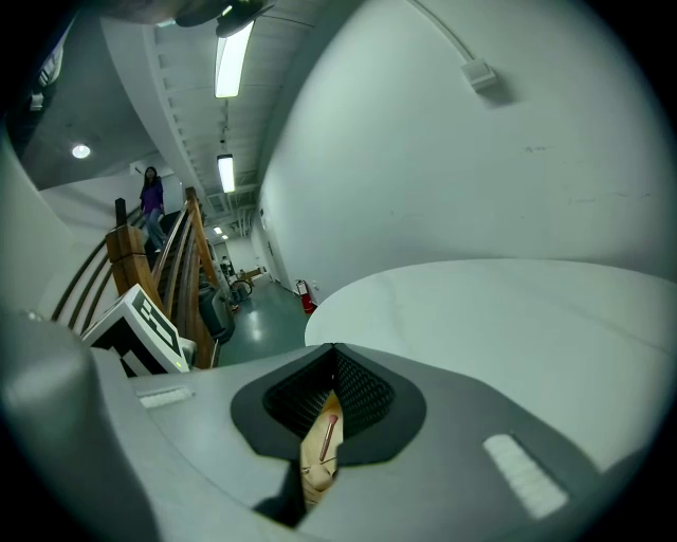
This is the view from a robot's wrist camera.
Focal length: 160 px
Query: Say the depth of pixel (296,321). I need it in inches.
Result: 77 in
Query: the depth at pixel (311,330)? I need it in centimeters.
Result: 34 cm
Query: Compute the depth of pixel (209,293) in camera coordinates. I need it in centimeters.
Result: 170 cm
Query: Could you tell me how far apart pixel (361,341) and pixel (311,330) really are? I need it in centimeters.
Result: 12 cm
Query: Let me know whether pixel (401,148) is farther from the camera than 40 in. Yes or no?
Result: no
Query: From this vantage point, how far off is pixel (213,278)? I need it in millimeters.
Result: 2219 mm
